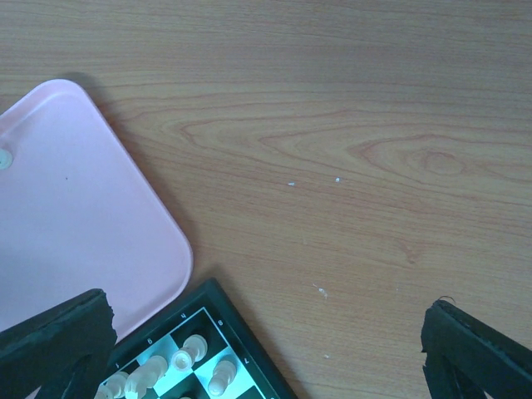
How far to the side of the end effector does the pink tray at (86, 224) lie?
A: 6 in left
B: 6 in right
A: 6 in left
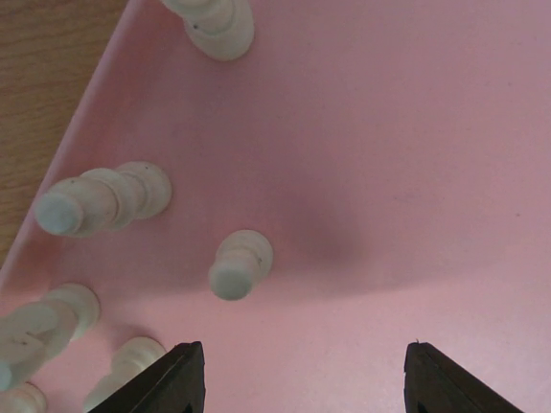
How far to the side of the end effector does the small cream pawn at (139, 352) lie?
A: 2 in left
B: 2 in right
A: 2 in left
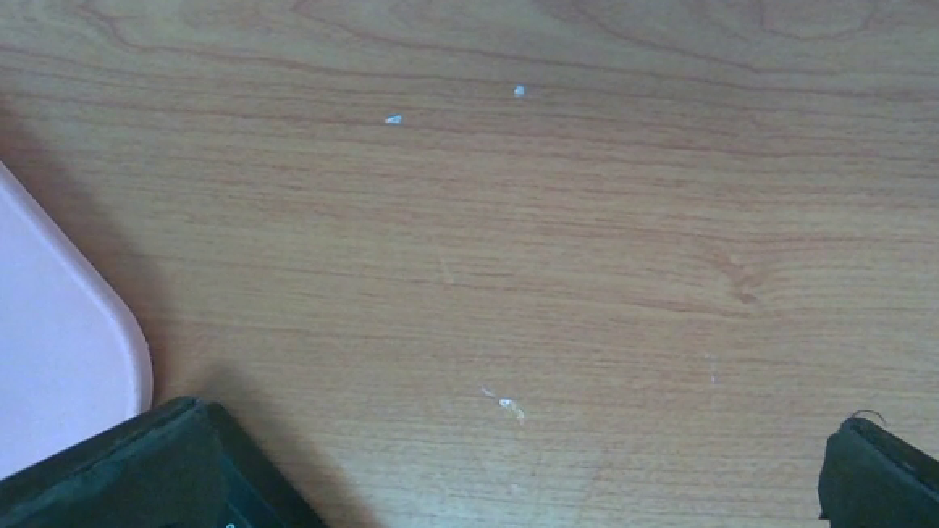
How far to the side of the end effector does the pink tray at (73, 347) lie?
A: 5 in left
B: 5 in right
A: 5 in left
